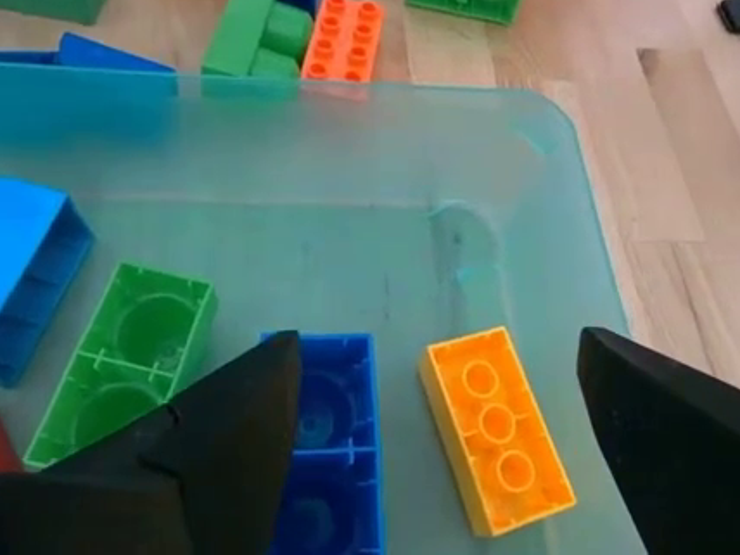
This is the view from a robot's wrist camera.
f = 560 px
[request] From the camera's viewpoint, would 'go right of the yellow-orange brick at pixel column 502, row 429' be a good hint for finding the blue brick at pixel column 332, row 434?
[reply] no
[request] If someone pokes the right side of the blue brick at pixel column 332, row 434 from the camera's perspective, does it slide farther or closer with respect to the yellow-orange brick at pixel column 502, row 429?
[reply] farther
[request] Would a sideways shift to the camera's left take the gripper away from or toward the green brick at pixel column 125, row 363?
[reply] toward
